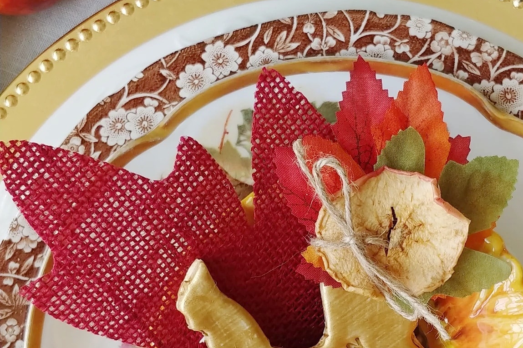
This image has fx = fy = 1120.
sensor-to-twine bow distance: 13.3 in
the twine bow max extent: 2.9 in
the twine bow seen at (x=362, y=242)–the red fabric leaf seen at (x=275, y=220) distance: 2.1 in
